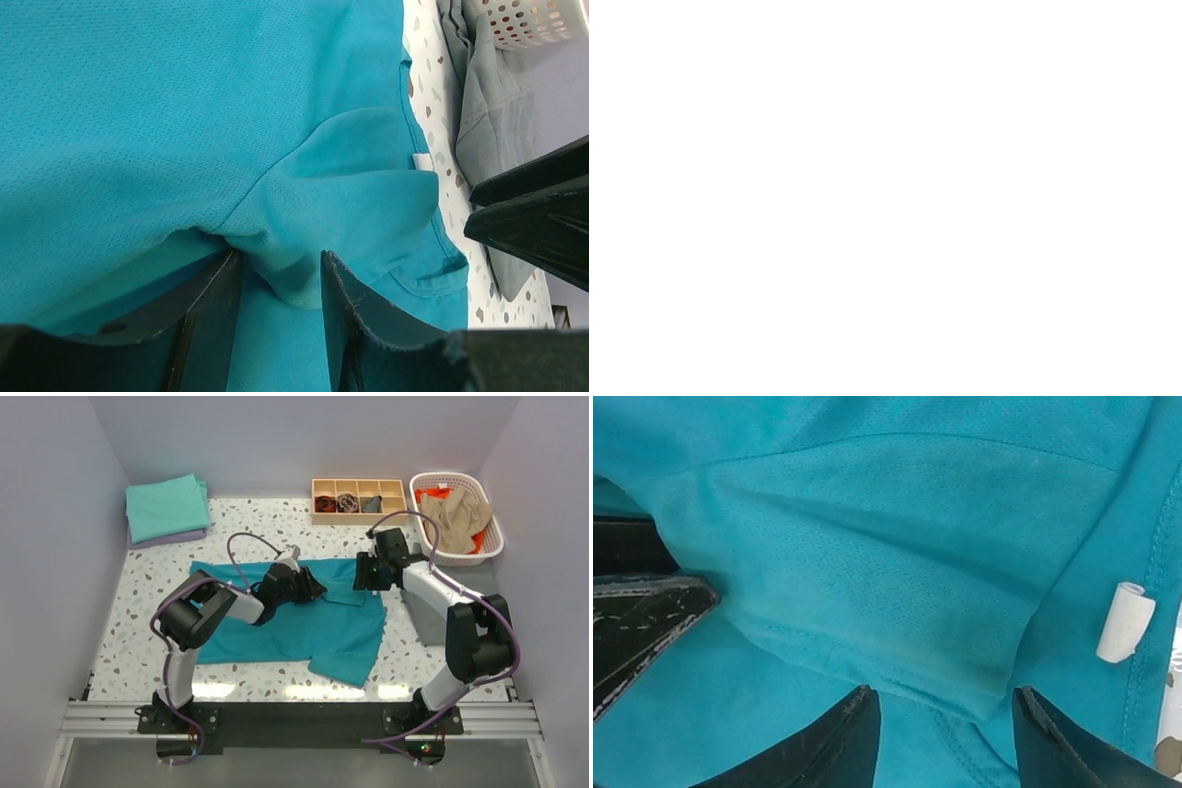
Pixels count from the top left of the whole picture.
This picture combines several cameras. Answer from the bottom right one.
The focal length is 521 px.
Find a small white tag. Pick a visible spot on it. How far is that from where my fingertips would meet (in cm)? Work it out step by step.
Where the fingertips would meet: at (944, 697), depth ≈ 14.9 cm
Small white tag: at (1124, 620), depth ≈ 17.7 cm
Forward = object depth - fingertip depth = 17.7 - 14.9 = 2.8 cm
Right of the fingertips ≈ 6.1 cm
Down from the fingertips ≈ -2.3 cm
Straight-line distance = sqrt(forward^2 + right^2 + down^2) = sqrt(2.8^2 + 6.1^2 + (-2.3)^2) = 7.1 cm
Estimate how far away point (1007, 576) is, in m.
0.185
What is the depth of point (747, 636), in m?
0.212
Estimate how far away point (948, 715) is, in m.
0.212
